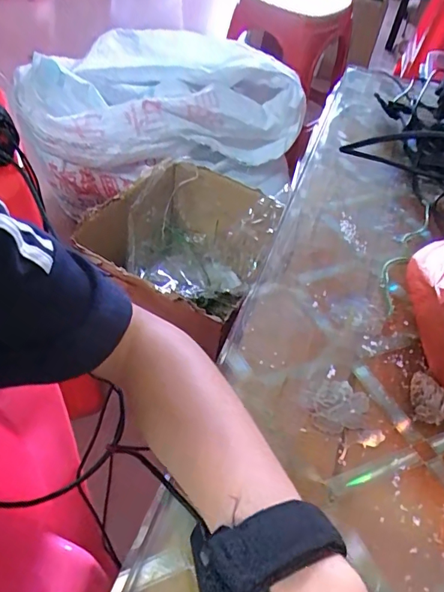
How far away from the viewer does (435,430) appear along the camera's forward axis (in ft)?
1.065

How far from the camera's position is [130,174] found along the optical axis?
3.425 ft

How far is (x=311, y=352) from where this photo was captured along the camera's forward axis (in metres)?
0.355

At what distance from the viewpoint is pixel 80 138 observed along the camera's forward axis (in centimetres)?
98.2

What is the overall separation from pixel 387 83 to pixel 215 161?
469 mm

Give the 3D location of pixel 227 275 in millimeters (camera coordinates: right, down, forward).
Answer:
(11, -41, 946)

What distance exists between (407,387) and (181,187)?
0.649 m

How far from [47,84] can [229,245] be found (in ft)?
1.761

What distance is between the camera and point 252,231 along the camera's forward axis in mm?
851

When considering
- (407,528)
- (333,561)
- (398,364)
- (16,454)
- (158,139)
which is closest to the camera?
(333,561)

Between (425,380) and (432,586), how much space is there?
125 millimetres

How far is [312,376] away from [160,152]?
803mm

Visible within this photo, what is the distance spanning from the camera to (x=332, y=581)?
179 mm

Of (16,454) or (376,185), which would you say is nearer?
(16,454)

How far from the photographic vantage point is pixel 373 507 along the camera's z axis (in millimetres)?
285

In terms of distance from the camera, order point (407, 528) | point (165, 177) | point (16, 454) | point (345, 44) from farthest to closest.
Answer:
point (345, 44) > point (165, 177) > point (16, 454) > point (407, 528)

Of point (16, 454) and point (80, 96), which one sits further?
point (80, 96)

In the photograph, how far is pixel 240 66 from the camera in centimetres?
108.9

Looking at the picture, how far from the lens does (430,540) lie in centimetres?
27.8

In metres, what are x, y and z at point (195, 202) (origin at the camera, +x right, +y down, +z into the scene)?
(-0.050, -0.176, 0.894)

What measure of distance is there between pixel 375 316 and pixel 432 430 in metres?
0.100

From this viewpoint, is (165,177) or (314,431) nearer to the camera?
(314,431)

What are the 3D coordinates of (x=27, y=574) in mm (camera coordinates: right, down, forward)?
(-176, 251, 429)
